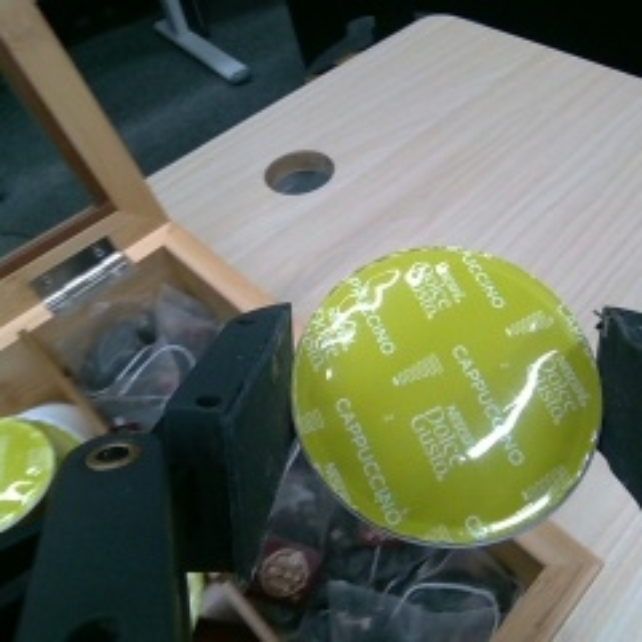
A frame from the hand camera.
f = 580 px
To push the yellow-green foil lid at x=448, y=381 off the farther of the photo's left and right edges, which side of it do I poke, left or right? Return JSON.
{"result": "right"}
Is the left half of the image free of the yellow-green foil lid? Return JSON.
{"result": "yes"}
